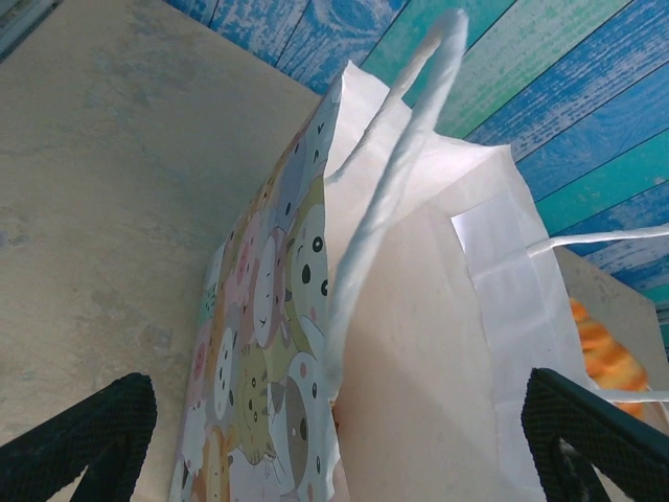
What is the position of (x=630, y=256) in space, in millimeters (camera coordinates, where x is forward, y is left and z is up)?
(764, -557, -10)

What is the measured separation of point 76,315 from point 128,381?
28.9 centimetres

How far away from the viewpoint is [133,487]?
0.086 metres

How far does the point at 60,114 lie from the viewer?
0.376 metres

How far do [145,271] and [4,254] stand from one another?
10.2 centimetres

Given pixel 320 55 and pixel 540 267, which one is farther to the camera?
pixel 320 55

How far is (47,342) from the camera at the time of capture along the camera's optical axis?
12.13 inches

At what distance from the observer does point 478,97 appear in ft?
1.801

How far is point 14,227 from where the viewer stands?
1.064 feet

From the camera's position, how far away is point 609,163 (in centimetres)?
60.1

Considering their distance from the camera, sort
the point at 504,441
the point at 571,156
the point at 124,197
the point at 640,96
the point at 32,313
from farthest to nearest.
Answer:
the point at 571,156 → the point at 640,96 → the point at 124,197 → the point at 32,313 → the point at 504,441

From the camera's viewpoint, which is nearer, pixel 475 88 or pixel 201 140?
pixel 201 140

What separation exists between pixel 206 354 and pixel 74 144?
23.9 cm

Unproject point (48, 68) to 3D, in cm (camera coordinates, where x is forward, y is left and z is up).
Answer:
(38.6, 27.6, 17.5)

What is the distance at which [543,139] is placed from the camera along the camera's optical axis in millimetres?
587

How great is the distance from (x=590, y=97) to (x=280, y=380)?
0.564 meters

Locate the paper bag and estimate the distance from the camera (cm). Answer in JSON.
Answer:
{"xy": [418, 346], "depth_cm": 27.5}

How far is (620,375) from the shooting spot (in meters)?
0.357
